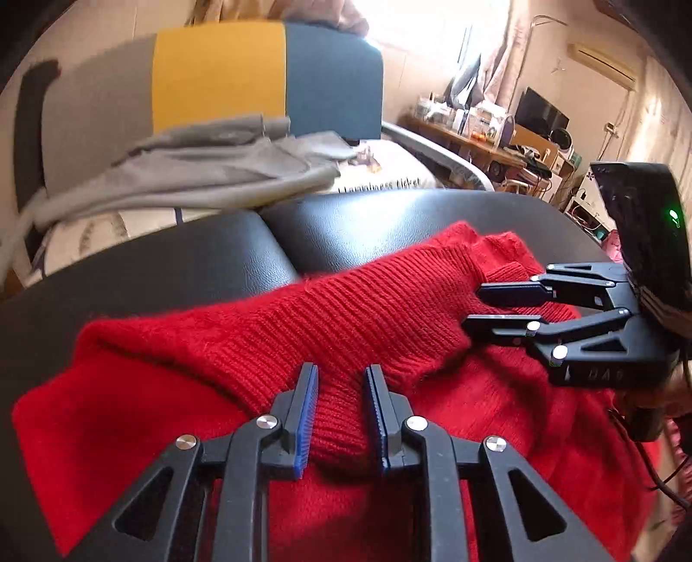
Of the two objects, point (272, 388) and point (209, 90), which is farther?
point (209, 90)

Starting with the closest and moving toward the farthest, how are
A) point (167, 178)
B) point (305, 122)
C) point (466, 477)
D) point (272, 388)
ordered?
1. point (466, 477)
2. point (272, 388)
3. point (167, 178)
4. point (305, 122)

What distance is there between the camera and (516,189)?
43.95 inches

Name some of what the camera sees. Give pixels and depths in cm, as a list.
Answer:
- rumpled grey garment (207,169): 45.0 cm
- black padded tabletop (216,255): 21.7 cm
- fuzzy red knit sweater (302,328): 12.7 cm

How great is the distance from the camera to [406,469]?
6.4 centimetres

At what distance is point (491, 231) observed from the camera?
1.108 ft

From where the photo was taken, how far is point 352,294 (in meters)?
0.138

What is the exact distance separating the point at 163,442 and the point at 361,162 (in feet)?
2.297

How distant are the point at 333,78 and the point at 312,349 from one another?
2.889ft

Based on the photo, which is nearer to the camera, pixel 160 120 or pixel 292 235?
pixel 292 235

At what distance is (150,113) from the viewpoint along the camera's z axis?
1.377 ft

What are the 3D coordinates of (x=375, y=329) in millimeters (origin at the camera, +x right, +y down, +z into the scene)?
(17, 15, 130)

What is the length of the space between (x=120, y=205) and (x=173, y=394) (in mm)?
496

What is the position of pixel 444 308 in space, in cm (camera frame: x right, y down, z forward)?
(6.2, 0.5, 15.0)

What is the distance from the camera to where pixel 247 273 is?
0.208 meters

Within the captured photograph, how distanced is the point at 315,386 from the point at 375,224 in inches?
8.61

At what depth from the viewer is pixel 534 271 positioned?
221 mm

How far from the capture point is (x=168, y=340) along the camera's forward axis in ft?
0.358
